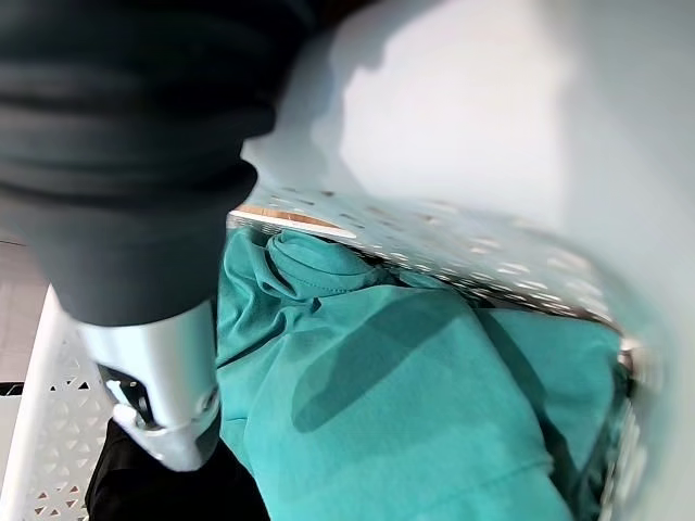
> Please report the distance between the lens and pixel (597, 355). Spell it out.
ten centimetres
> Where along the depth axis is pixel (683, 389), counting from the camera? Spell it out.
eight centimetres
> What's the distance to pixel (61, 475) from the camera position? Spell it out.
twenty-one centimetres
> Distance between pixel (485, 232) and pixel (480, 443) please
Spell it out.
seven centimetres
